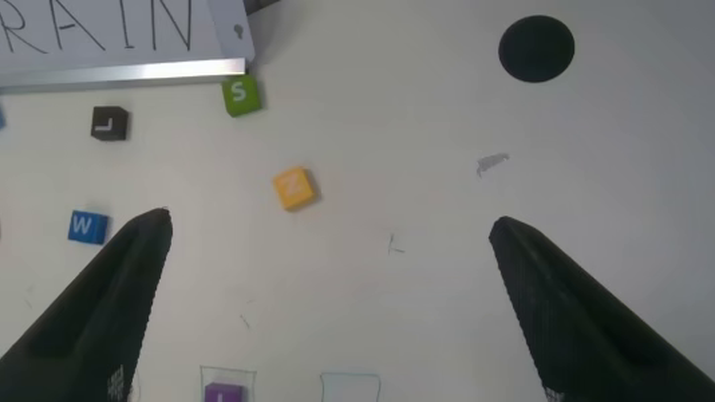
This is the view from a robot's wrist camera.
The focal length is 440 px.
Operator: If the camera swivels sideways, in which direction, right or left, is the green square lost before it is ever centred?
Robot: right
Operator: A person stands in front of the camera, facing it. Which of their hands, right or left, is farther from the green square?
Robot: left
